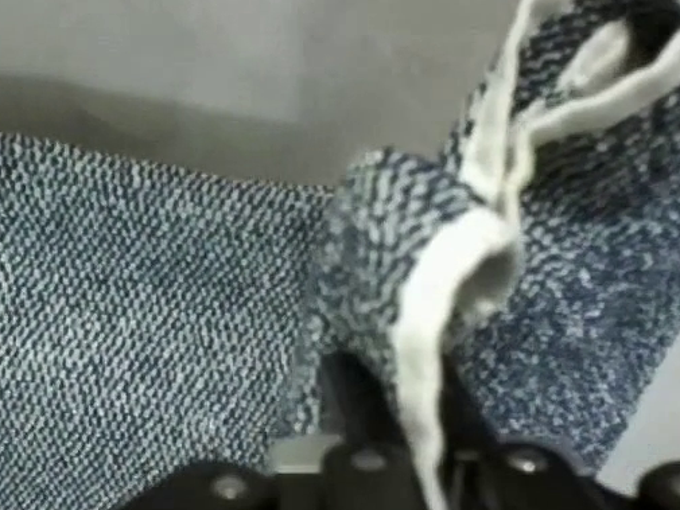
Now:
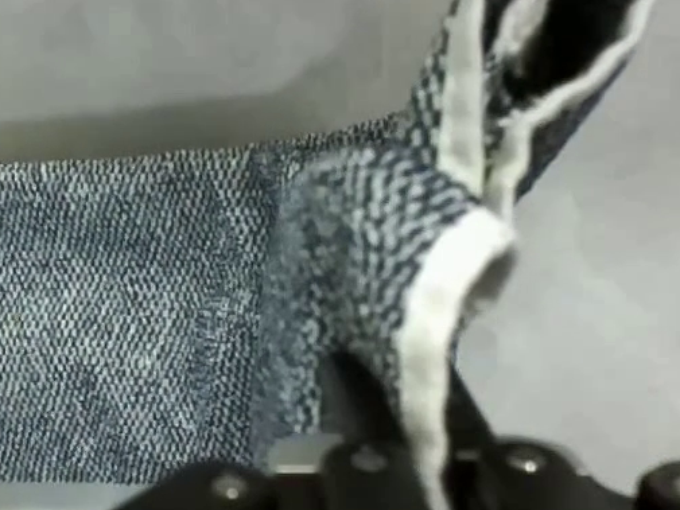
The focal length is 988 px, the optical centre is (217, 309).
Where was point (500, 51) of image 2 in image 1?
moved
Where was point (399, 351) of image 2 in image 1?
moved
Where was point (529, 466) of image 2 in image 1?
on the gripper
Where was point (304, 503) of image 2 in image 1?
on the gripper
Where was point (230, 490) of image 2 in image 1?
on the gripper
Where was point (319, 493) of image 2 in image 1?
on the gripper
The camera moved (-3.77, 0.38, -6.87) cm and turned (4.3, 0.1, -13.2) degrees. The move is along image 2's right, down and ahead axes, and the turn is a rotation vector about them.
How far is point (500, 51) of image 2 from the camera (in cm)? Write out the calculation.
In image 1: it moved, so can't triangulate
Depth by eye ≈ 16.9 cm
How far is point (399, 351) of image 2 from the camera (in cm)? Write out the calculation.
In image 1: it moved, so can't triangulate
Depth by eye ≈ 14.3 cm
